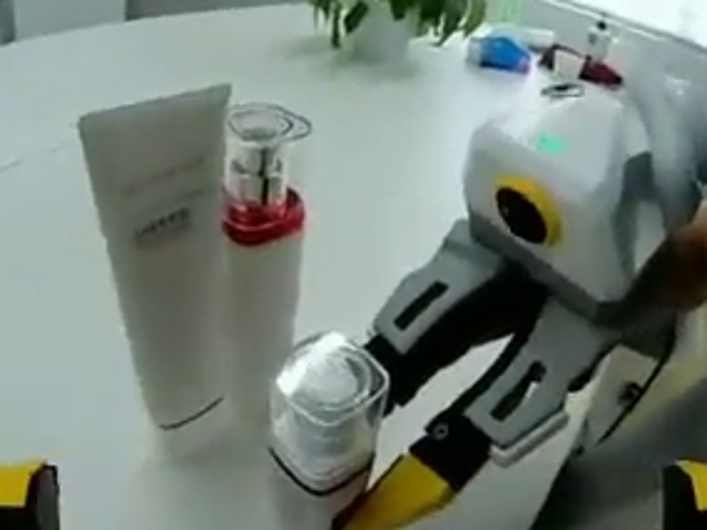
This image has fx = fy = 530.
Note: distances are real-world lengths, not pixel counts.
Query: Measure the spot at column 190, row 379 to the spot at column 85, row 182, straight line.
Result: 33.6 cm
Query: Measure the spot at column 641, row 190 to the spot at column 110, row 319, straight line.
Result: 32.5 cm
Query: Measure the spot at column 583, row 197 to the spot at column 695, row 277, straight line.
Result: 11.7 cm
